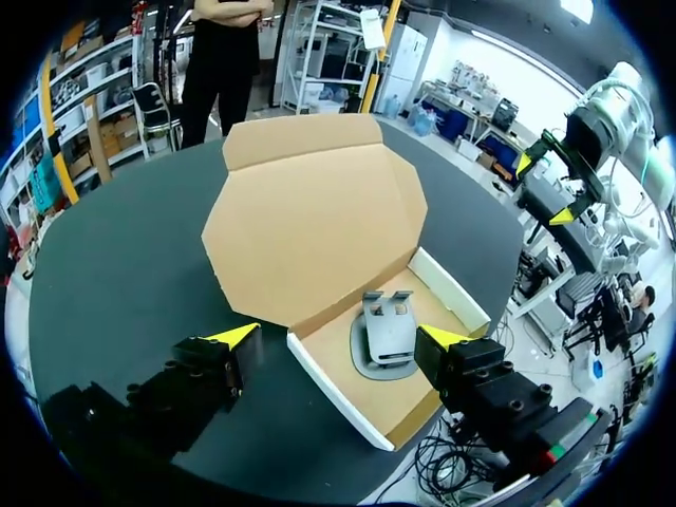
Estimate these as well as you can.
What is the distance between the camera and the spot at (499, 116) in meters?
2.73
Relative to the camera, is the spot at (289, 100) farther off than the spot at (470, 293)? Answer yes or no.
yes
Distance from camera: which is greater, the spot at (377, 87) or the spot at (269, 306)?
spot at (377, 87)
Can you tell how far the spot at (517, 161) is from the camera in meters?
2.89
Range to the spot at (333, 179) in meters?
0.21
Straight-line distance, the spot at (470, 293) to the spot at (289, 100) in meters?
3.43
